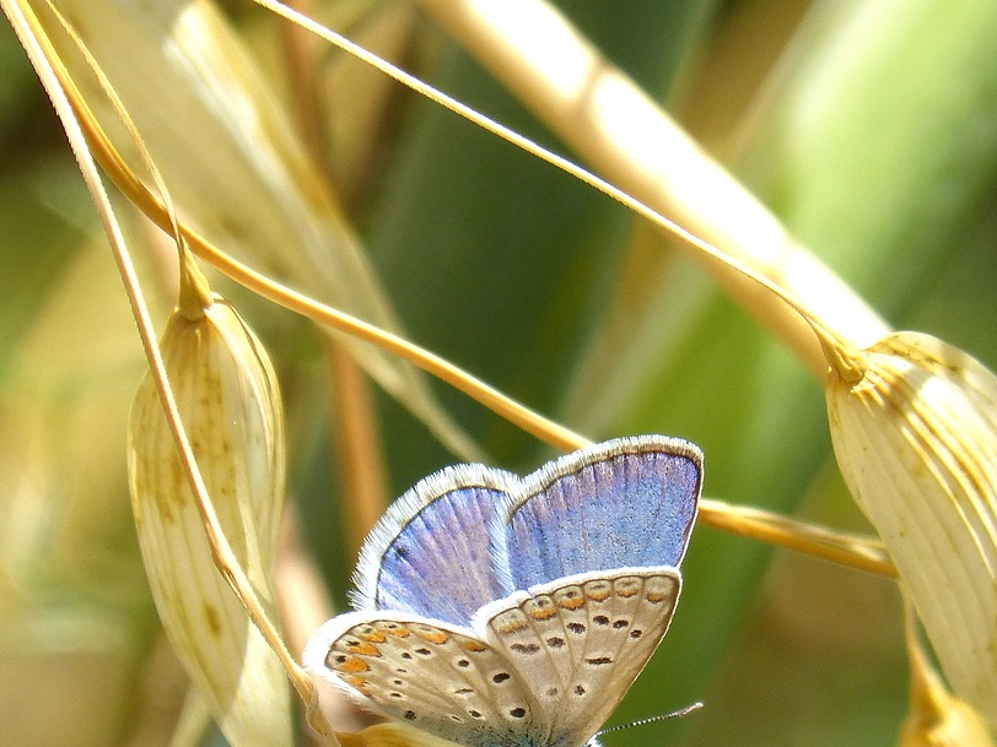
Query: What's the distance to the butterfly at (519, 602) from the camera position? Reply in plain English.
Result: The distance between the lens and the butterfly at (519, 602) is 0.083 m.
